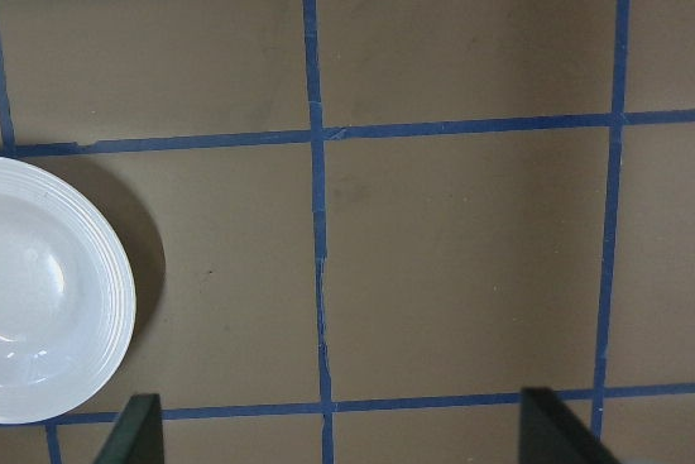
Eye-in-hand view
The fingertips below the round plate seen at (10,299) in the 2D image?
Yes
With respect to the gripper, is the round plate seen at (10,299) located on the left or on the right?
Left
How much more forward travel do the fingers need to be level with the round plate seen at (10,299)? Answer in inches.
12.6 inches
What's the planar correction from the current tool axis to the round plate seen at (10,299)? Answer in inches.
Left by 9.7 inches; down by 2.4 inches
